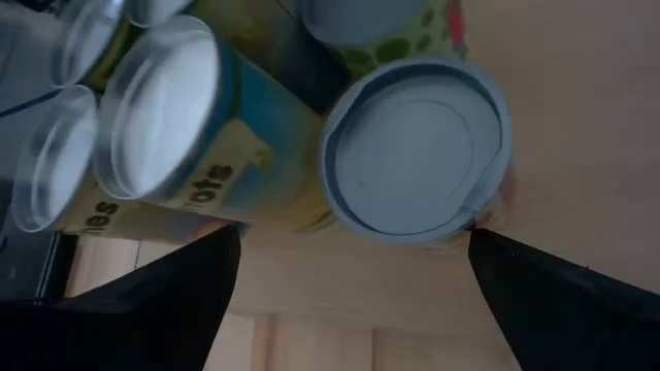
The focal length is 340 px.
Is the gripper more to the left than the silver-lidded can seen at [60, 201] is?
no
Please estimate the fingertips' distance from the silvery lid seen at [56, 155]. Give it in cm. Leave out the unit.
14.3
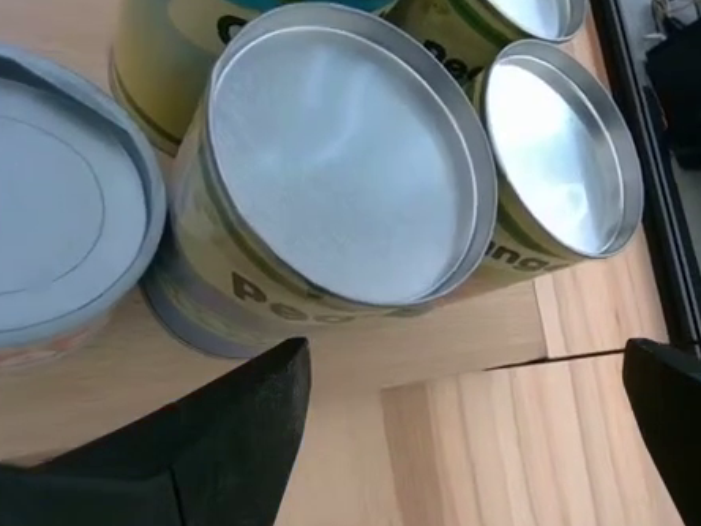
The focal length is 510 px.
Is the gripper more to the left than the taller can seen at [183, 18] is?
no
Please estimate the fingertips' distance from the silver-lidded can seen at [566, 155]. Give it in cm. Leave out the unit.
7.8
